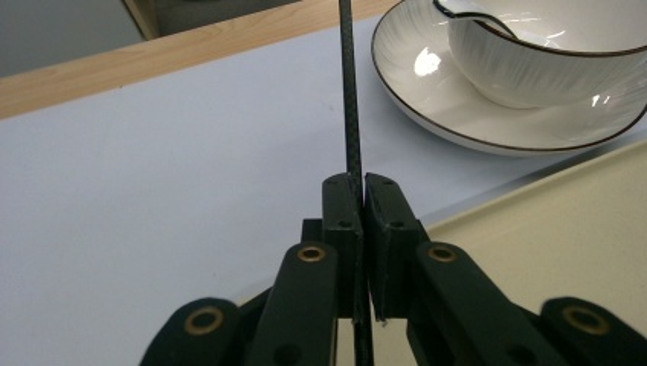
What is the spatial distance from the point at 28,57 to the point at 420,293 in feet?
4.86

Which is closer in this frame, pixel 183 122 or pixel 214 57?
pixel 183 122

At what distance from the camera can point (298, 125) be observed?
0.24 metres

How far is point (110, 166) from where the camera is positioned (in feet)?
0.76

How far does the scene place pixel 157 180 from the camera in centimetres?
22.2

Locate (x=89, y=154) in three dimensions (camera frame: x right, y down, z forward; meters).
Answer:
(-0.170, -0.021, 0.239)

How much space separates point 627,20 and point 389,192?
0.22 meters

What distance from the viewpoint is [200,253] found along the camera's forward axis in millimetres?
191

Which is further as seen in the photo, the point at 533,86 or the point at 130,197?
the point at 130,197

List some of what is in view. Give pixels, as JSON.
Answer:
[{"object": "thin black rod", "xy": [348, 99]}]

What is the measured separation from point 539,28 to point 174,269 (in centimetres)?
28.8

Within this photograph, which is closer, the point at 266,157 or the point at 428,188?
the point at 428,188

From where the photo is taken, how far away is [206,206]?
209mm

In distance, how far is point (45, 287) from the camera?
0.609 ft

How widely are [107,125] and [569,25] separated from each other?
342mm

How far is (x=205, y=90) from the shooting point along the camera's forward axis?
0.27 meters

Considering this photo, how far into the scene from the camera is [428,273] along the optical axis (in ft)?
0.21

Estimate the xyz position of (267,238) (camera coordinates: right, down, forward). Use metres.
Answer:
(-0.033, 0.033, 0.194)
